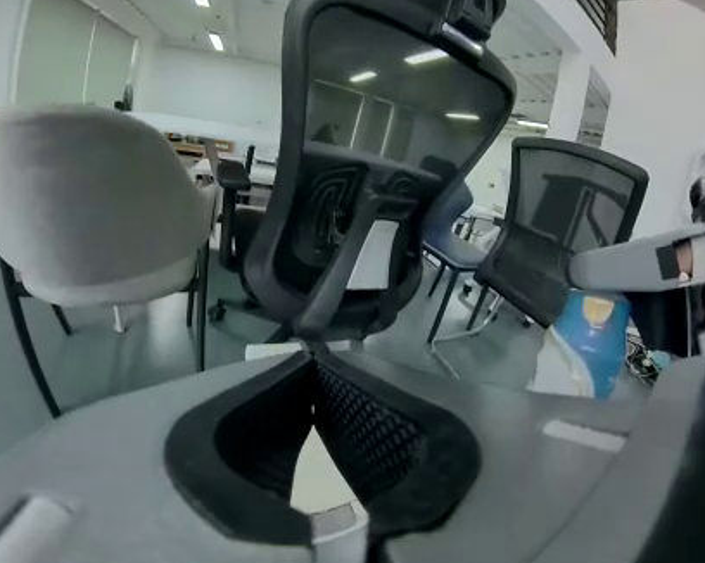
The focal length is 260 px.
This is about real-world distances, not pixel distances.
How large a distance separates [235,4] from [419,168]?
427.9 cm

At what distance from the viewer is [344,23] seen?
0.855ft

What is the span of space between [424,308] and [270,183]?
1152 mm

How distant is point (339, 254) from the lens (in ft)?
1.71

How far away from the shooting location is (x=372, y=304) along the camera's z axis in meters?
0.64

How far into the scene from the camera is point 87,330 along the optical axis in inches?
26.22

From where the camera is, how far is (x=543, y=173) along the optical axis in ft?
2.49

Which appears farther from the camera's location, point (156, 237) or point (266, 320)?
point (266, 320)

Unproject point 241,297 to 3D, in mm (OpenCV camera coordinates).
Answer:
(-493, 86, 1111)

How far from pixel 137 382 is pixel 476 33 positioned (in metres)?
1.17

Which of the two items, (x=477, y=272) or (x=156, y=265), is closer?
(x=156, y=265)

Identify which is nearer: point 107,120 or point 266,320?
point 107,120

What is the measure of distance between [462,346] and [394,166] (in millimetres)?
1109

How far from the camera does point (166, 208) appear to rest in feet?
1.00

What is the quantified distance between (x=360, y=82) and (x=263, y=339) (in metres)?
0.93

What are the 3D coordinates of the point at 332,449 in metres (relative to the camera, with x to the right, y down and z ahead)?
(-0.006, 0.072, 0.106)

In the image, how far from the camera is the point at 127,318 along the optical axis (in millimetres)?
793

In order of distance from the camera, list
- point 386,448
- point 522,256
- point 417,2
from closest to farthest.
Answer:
point 386,448
point 417,2
point 522,256

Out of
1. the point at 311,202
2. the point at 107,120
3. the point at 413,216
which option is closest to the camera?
the point at 107,120

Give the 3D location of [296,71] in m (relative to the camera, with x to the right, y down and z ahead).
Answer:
(-0.075, -0.307, 0.298)

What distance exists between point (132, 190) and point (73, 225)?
9.0 cm

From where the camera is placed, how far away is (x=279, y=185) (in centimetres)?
45.2

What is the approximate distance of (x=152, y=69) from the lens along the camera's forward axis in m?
2.86
